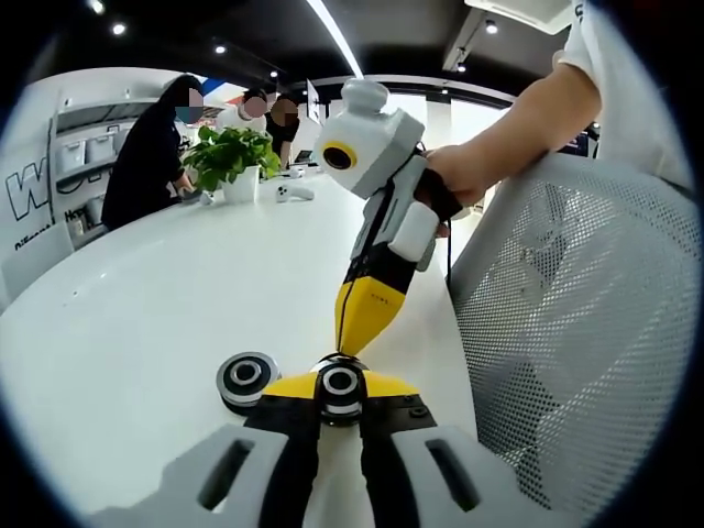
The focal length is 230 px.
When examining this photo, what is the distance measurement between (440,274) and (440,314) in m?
0.083

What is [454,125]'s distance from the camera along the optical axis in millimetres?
4392

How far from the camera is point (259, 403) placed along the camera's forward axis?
0.253ft

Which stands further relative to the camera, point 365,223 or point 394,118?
point 365,223

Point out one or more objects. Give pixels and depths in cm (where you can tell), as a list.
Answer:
- metal wheel (339, 381): 12.1 cm
- dark rubber ring (222, 381)

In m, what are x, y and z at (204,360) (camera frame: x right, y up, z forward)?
(-0.112, -0.072, 0.147)

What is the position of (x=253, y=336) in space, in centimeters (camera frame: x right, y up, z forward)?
(-7.8, -5.6, 17.7)

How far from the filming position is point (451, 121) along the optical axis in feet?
14.353

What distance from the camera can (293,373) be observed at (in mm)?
146

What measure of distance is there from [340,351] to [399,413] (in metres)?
0.066

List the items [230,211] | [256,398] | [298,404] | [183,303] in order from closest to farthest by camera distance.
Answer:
[298,404] < [256,398] < [183,303] < [230,211]

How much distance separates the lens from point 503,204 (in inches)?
8.40

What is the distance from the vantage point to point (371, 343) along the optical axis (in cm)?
17.4

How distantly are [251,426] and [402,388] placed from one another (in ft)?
0.209

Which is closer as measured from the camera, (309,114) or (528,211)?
(528,211)

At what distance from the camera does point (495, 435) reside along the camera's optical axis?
10.3cm

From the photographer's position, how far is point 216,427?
0.099 metres

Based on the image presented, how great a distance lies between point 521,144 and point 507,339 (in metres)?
0.187
